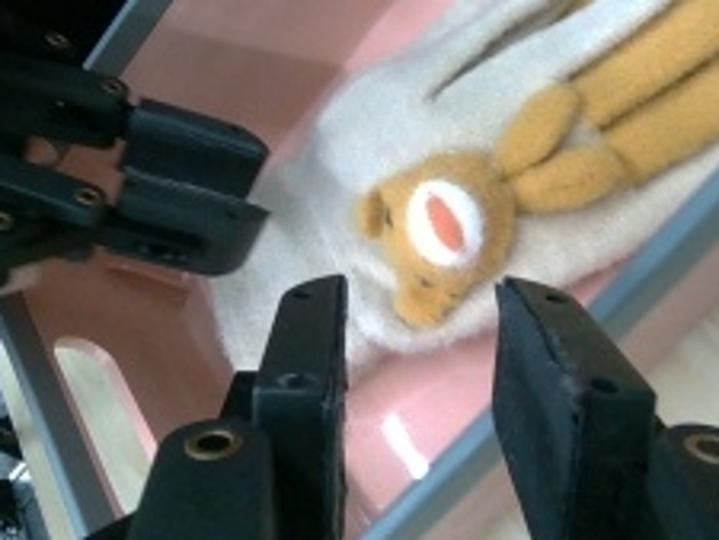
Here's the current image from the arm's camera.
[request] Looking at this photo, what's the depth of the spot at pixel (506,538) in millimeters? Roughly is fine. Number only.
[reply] 209
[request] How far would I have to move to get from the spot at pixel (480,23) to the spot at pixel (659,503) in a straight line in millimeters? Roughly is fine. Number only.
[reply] 180
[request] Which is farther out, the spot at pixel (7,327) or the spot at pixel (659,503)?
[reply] spot at pixel (7,327)
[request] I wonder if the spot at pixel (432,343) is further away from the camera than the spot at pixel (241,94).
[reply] no
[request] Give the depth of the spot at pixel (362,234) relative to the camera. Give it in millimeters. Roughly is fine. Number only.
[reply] 209
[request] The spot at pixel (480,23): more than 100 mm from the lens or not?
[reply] yes
